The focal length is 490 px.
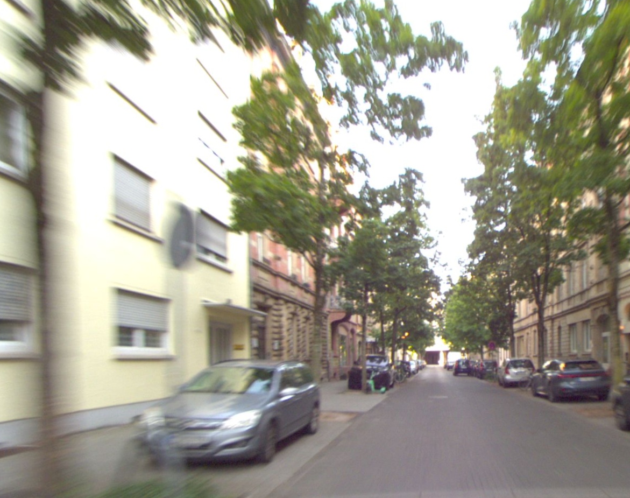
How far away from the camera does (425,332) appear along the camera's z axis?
1755 inches

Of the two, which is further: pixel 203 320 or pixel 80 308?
pixel 203 320

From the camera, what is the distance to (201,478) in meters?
6.73

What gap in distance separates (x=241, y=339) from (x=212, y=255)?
323 cm

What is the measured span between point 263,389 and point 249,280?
9180mm

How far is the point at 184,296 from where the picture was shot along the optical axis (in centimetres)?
1426

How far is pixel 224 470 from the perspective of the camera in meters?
6.39

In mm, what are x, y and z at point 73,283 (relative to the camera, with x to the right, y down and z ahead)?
(-4280, 791, 10475)

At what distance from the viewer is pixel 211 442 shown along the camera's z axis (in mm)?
6447

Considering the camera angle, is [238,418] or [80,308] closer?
[238,418]

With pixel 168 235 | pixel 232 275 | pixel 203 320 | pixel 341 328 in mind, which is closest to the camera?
pixel 168 235

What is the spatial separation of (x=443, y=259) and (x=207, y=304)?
24302mm

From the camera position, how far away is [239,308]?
17.7m

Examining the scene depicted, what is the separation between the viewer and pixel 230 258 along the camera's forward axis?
57.2 feet

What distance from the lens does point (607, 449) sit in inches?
272

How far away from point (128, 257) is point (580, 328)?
75.3 feet

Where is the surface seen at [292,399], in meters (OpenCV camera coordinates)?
(-0.36, 2.37, 7.77)

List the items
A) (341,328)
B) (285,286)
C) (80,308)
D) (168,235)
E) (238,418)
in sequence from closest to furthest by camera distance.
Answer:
(168,235), (238,418), (80,308), (285,286), (341,328)

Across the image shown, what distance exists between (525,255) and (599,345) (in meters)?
8.95

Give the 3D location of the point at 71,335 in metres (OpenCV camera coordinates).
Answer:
(-4.32, 1.71, 10.17)

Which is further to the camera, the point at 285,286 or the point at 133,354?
the point at 285,286

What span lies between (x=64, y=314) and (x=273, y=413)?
4750 millimetres

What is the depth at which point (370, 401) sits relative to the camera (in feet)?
57.6
